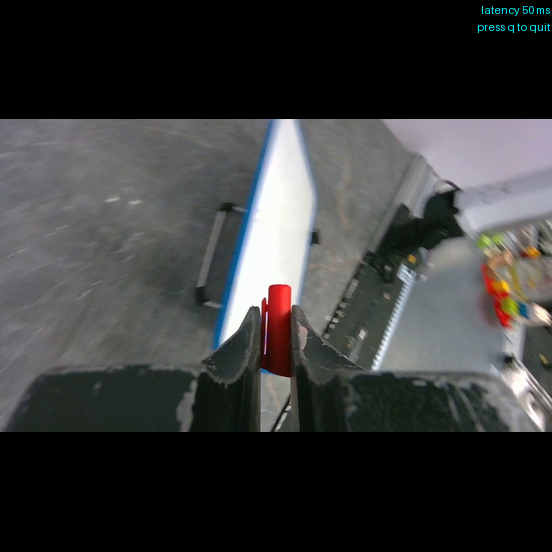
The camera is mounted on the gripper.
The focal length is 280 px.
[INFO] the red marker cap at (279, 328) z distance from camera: 111 mm
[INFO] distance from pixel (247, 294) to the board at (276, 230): 96 mm
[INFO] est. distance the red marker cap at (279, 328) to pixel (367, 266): 470 mm
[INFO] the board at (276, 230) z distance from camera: 312 mm
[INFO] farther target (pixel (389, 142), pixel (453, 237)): Pixel (389, 142)
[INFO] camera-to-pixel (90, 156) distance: 341 mm
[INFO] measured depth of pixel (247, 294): 249 mm
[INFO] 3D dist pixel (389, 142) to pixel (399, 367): 518 mm
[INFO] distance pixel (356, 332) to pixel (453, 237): 238 mm
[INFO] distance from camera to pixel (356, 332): 497 mm
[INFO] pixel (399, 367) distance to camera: 534 mm
